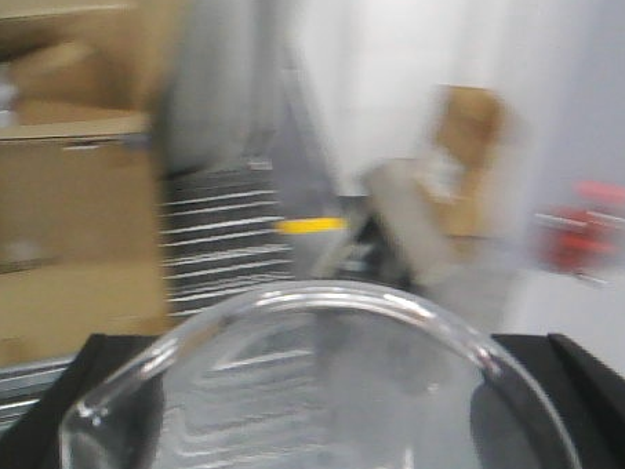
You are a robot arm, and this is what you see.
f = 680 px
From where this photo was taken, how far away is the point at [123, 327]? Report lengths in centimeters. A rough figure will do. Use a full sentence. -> The depth of the point at [123, 327] is 124cm.
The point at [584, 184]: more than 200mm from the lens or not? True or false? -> True
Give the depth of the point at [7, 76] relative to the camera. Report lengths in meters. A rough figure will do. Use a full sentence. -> The camera is separated from the point at [7, 76] by 1.12m.
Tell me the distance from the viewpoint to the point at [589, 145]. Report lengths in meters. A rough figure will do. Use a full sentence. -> Looking through the camera, the point at [589, 145] is about 0.33m away.
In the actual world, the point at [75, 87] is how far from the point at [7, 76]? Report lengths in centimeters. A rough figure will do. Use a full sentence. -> Taking depth into account, the point at [75, 87] and the point at [7, 76] are 10cm apart.
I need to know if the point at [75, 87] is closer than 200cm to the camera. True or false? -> True
